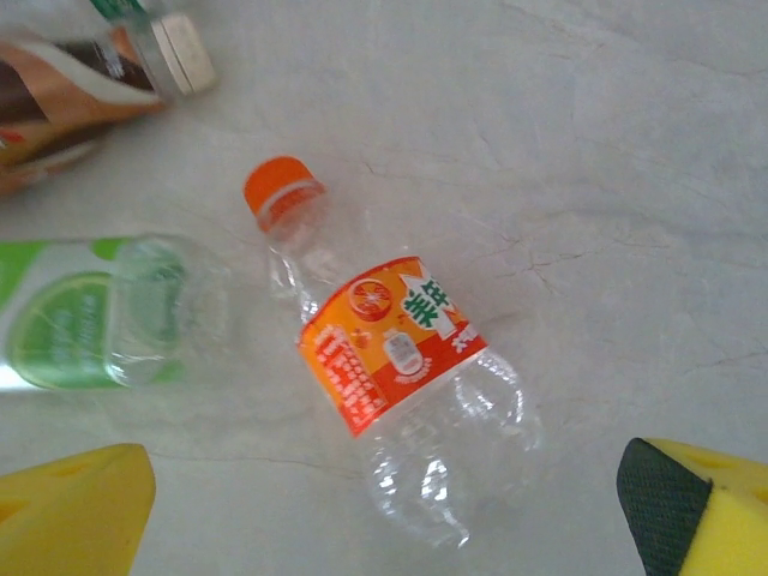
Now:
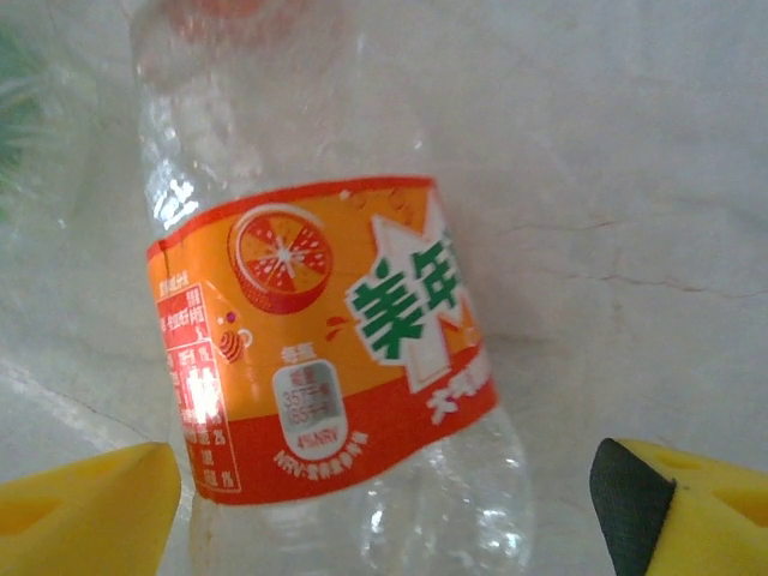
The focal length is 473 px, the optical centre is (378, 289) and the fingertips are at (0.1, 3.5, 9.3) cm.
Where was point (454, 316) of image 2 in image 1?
[450, 308]
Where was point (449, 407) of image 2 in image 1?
[463, 345]
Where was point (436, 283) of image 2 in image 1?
[436, 296]
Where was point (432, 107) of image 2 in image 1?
[405, 225]
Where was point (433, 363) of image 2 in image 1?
[448, 327]
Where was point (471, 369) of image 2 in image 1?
[467, 329]
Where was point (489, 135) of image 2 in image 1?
[438, 226]
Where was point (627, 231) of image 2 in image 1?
[529, 241]
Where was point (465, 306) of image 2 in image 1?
[453, 304]
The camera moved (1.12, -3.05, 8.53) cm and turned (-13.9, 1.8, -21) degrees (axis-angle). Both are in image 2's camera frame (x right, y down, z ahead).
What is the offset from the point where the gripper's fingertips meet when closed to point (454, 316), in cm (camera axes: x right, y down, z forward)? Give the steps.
Match in image 1: (450, 308)
Lens distortion: small
Without the rotation = (450, 308) rotated by (13.9, -1.8, 21) degrees = (445, 217)
Disparity in y = 217 − 316 = -99 px
Pixels from centre = 217 − 289 = -72 px
Depth = (focal length × move down − pixels from centre × move ahead) ÷ disparity = (473 × (-3.05) − (-72) × 8.53) ÷ (-99) = (-1442.65 − (-614.16)) ÷ (-99) = -828.49 ÷ (-99) = 8.4 cm
Right of the camera = (x − centre x) × depth ÷ focal length = (454 − 378) × 8.4 ÷ 473 = 1.3 cm
Down from the camera = (y − centre y) × depth ÷ focal length = (316 − 289) × 8.4 ÷ 473 = 0.5 cm
From the fingertips = (right, down, depth) − fingertips = (1.3, 0.5, 8.4) − (0.1, 3.5, 9.3) = (1.2, -3.0, -0.9) cm
Would the fingertips close on that exact spot? no
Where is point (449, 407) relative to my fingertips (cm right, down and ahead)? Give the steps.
Match in image 1: (463, 345)
Lens distortion: small
Without the rotation = (463, 345) rotated by (13.9, -1.8, 21) degrees = (443, 256)
Disparity in y = 256 − 407 = -151 px
Pixels from centre = 256 − 289 = -33 px
Depth = (focal length × move down − pixels from centre × move ahead) ÷ disparity = (473 × (-3.05) − (-33) × 8.53) ÷ (-151) = (-1442.65 − (-281.49)) ÷ (-151) = -1161.16 ÷ (-151) = 7.7 cm
Right of the camera = (x − centre x) × depth ÷ focal length = (449 − 378) × 7.7 ÷ 473 = 1.2 cm
Down from the camera = (y − centre y) × depth ÷ focal length = (407 − 289) × 7.7 ÷ 473 = 1.9 cm
From the fingertips = (right, down, depth) − fingertips = (1.2, 1.9, 7.7) − (0.1, 3.5, 9.3) = (1.1, -1.6, -1.6) cm
Would the fingertips close on that exact spot? no
